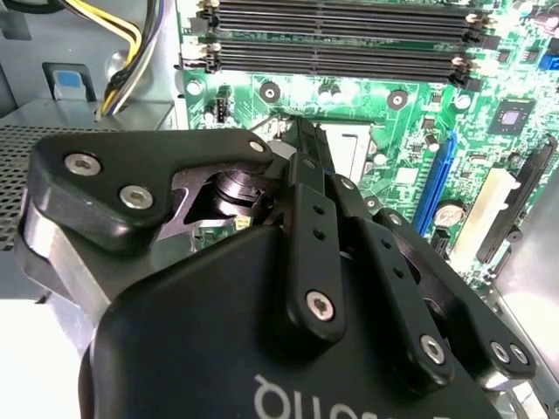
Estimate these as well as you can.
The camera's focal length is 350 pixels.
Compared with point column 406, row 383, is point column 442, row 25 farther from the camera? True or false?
True.
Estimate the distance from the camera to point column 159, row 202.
Along the camera's viewing axis, point column 159, row 202 is 7.7 cm out.
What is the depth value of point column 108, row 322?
Along the camera's viewing axis, point column 108, row 322 is 5.7 cm out.
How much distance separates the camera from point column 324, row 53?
Judging by eye, point column 324, row 53 is 18.4 cm from the camera.
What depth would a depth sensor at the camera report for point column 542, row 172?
Point column 542, row 172 lies at roughly 22.0 cm from the camera.
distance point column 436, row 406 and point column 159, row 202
Point column 436, row 406 and point column 159, row 202 are 7.3 cm apart.
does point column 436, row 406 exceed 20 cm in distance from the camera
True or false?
False.
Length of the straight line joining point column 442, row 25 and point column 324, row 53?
In the real scene, point column 442, row 25 and point column 324, row 53 are separated by 6.1 cm, point to point.
